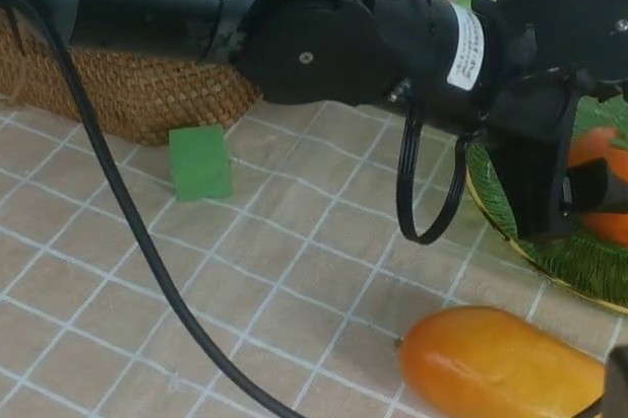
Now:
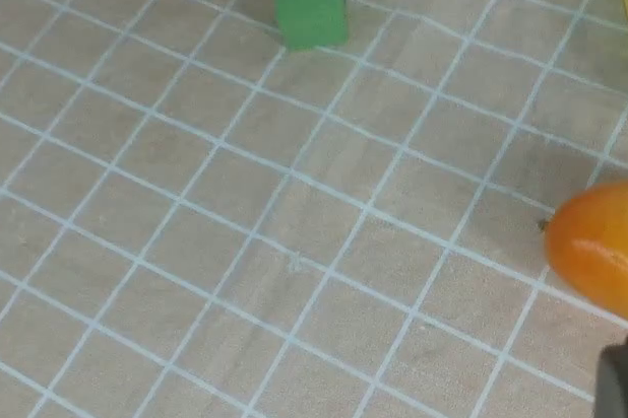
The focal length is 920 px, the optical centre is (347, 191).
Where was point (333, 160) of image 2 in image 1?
[214, 294]
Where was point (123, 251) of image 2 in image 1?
[8, 371]
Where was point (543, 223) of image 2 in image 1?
[398, 342]
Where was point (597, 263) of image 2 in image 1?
[442, 373]
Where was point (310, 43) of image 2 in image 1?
[198, 195]
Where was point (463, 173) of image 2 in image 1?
[330, 308]
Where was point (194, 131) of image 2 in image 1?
[85, 266]
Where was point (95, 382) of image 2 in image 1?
out of view
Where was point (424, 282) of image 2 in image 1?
[293, 401]
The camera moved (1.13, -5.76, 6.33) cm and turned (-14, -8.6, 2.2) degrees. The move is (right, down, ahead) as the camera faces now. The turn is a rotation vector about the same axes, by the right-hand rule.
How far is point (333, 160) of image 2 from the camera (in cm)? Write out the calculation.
Match in image 1: (214, 294)
Lens distortion: small
With the camera's turn undone = (214, 294) rotated by (14, 8.6, -2.2) degrees = (353, 70)
Parallax in y = 70 - 160 = -90 px
Pixels from centre = 70 - 191 = -121 px
Depth = (focal length * move down - pixels from centre * move ahead) / parallax = (920 * (-5.76) - (-121) * 6.33) / (-90) = (-5299.2 - (-765.93)) / (-90) = -4533.27 / (-90) = 50.4 cm
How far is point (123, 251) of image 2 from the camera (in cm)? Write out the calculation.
Match in image 1: (8, 371)
Lens distortion: small
With the camera's turn undone = (8, 371) rotated by (14, 8.6, -2.2) degrees = (165, 150)
Parallax in y = 150 - 251 = -101 px
Pixels from centre = 150 - 191 = -41 px
Depth = (focal length * move down - pixels from centre * move ahead) / parallax = (920 * (-5.76) - (-41) * 6.33) / (-101) = (-5299.2 - (-259.53)) / (-101) = -5039.67 / (-101) = 49.9 cm
